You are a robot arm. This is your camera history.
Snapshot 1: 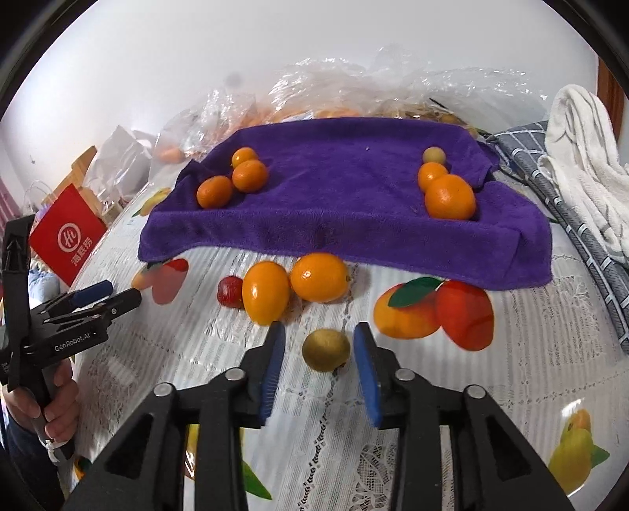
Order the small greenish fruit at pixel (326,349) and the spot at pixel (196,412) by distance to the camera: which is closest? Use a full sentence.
Looking at the small greenish fruit at pixel (326,349) and the spot at pixel (196,412), what sits nearer the lens is the spot at pixel (196,412).
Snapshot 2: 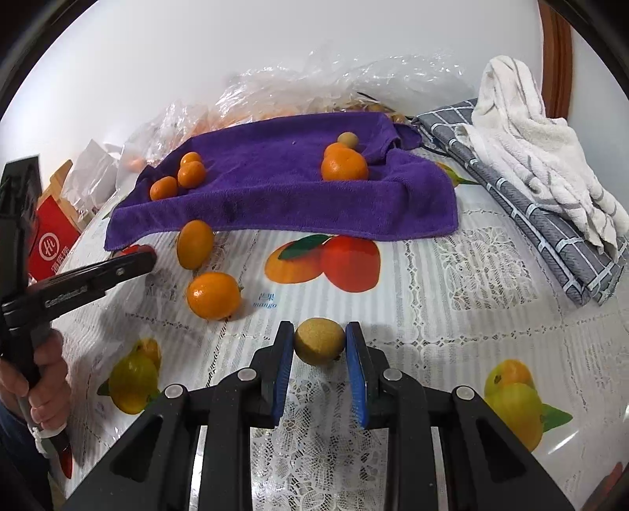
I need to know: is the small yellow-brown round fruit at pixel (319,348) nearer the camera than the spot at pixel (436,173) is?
yes
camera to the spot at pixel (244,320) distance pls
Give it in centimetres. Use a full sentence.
The picture puts the spot at pixel (244,320) at a depth of 15.0 cm.
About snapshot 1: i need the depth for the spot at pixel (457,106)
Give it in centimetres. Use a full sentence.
The spot at pixel (457,106) has a depth from the camera of 25.9 cm.
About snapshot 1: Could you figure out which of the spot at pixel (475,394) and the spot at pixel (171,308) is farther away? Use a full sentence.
Seen from the camera, of the spot at pixel (475,394) and the spot at pixel (171,308) the further one is the spot at pixel (171,308).
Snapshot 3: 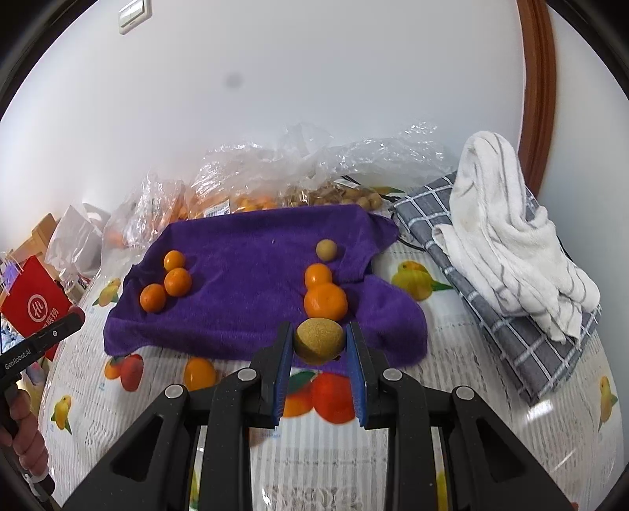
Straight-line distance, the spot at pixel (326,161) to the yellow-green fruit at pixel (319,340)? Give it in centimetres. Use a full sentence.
In the real scene, the spot at pixel (326,161) and the yellow-green fruit at pixel (319,340) are separated by 28.6 cm, point to point.
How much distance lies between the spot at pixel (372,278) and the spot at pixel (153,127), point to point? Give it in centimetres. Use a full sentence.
The real-world distance between the spot at pixel (372,278) and the spot at pixel (153,127) is approximately 51.8 cm.
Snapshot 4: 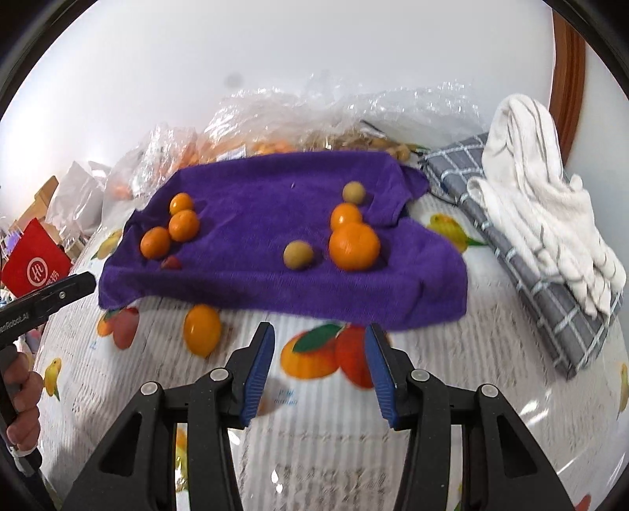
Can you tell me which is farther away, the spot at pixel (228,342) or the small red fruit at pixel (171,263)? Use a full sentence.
Between the spot at pixel (228,342) and the small red fruit at pixel (171,263), the more distant from the lens is the small red fruit at pixel (171,263).
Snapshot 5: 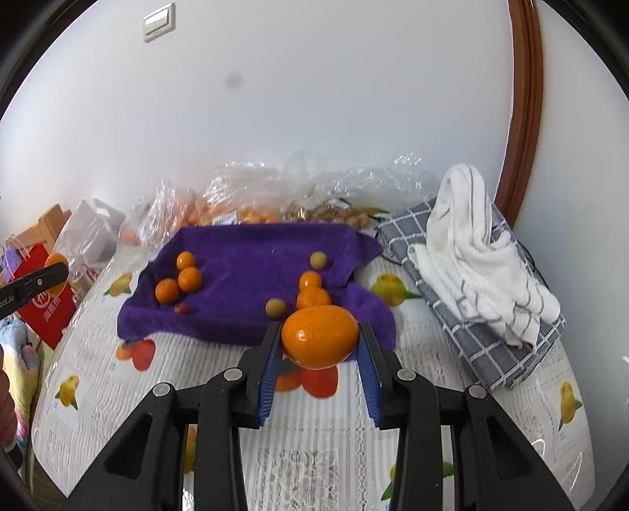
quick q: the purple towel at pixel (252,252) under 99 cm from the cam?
yes
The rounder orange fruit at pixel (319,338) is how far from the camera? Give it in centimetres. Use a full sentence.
The distance between the lens and the rounder orange fruit at pixel (319,338) is 10.2 cm.
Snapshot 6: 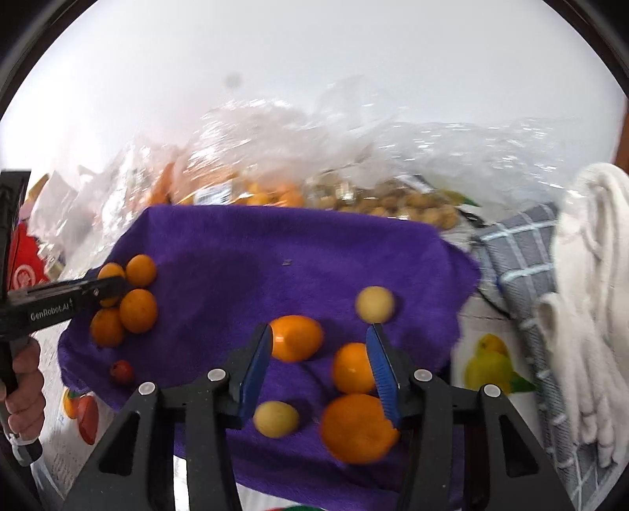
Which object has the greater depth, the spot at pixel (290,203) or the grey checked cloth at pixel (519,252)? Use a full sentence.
Depth comparison of the spot at pixel (290,203) and the grey checked cloth at pixel (519,252): the farther is the spot at pixel (290,203).
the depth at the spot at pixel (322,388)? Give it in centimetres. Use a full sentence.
The picture puts the spot at pixel (322,388) at a depth of 14.4 cm.
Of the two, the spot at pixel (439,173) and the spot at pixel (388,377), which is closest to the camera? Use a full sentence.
The nearer to the camera, of the spot at pixel (439,173) and the spot at pixel (388,377), is the spot at pixel (388,377).
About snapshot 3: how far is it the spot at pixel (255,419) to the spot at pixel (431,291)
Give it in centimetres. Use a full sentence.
The spot at pixel (431,291) lies at a distance from the spot at pixel (255,419) of about 24.5 cm.
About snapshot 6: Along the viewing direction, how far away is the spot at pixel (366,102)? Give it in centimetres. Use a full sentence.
The camera's distance to the spot at pixel (366,102) comes out to 18.4 cm.
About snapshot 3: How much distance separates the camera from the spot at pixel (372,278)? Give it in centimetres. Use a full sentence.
The spot at pixel (372,278) has a depth from the camera of 23.5 cm.
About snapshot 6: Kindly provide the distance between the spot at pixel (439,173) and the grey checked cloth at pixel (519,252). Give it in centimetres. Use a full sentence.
As the crow flies, the spot at pixel (439,173) to the grey checked cloth at pixel (519,252) is 10.3 cm.
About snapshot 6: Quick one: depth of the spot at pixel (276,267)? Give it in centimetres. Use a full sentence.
The camera depth at the spot at pixel (276,267) is 21.1 cm.
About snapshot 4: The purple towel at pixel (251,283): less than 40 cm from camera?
yes
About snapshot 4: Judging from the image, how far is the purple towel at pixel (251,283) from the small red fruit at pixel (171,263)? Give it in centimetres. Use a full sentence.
Between the purple towel at pixel (251,283) and the small red fruit at pixel (171,263), the distance is 10.7 cm.
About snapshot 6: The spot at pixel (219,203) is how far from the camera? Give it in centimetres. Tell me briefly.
The spot at pixel (219,203) sits 24.6 cm from the camera.
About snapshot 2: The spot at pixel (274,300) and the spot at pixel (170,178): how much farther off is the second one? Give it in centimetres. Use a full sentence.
The offset in depth of the spot at pixel (170,178) relative to the spot at pixel (274,300) is 9.4 cm.
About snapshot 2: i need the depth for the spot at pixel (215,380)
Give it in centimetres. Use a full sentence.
As far as I can tell, the spot at pixel (215,380) is 12.4 cm from the camera.
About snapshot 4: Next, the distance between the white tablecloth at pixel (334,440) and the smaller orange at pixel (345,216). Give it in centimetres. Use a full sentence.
Between the white tablecloth at pixel (334,440) and the smaller orange at pixel (345,216), the distance is 18.4 cm.
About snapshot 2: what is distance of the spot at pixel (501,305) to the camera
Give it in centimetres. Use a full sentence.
Measured from the camera, the spot at pixel (501,305) is 12.8 cm away.
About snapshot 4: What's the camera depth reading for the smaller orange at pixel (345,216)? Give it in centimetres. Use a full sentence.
Seen from the camera, the smaller orange at pixel (345,216) lies at a depth of 21.8 cm.
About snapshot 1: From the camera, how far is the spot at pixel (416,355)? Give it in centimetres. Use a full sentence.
The spot at pixel (416,355) is at a depth of 12.6 cm.
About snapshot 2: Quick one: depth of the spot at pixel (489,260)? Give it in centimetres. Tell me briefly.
The depth of the spot at pixel (489,260) is 15.3 cm.
